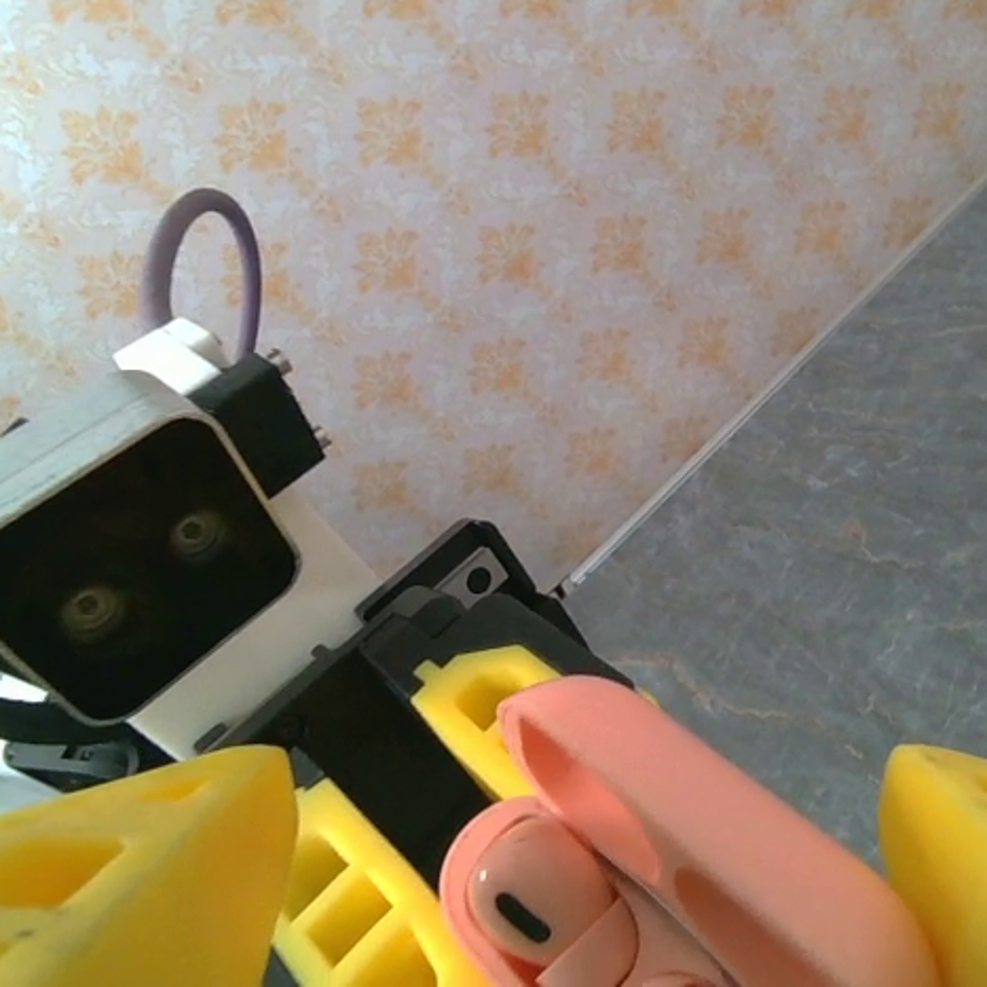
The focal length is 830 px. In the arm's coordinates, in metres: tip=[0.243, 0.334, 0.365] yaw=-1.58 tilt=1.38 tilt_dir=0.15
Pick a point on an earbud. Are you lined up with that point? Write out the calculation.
Earbud: pixel (539, 890)
Spot straight below the gripper: (586, 783)
Error right in the image ≈ -0.012 m
Error up in the image ≈ -0.006 m
Image right, in the arm's axes = (cos(yaw), sin(yaw)) = (cos(-1.58), sin(-1.58)) = (-0.009, -1.000)
Image up, in the arm's axes = (-sin(yaw), cos(yaw)) = (1.000, -0.009)
Move = error right × image right + error up × image up = -0.012 × (-0.009, -1.000) + (-0.006) × (1.000, -0.009) = (-0.006, 0.012) m
Target = tip + move = (0.243, 0.334) + (-0.006, 0.012) = (0.237, 0.346) m
Distance to move = √((-0.006)² + 0.012²) = 0.013 m
Lined up (within 0.02 m)? 0.013 < 0.02, so yes
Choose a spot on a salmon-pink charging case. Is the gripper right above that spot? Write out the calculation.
Salmon-pink charging case: pixel (736, 892)
Spot straight below the gripper: (586, 783)
Error right in the image ≈ 0.016 m
Error up in the image ≈ -0.015 m
Image right, in the arm's axes = (cos(yaw), sin(yaw)) = (cos(-1.58), sin(-1.58)) = (-0.009, -1.000)
Image up, in the arm's axes = (-sin(yaw), cos(yaw)) = (1.000, -0.009)
Move = error right × image right + error up × image up = 0.016 × (-0.009, -1.000) + (-0.015) × (1.000, -0.009) = (-0.015, -0.016) m
Target = tip + move = (0.243, 0.334) + (-0.015, -0.016) = (0.228, 0.318) m
Distance to move = √((-0.015)² + (-0.016)²) = 0.022 m
Lined up (within 0.02 m)? 0.022 ≥ 0.02, so no
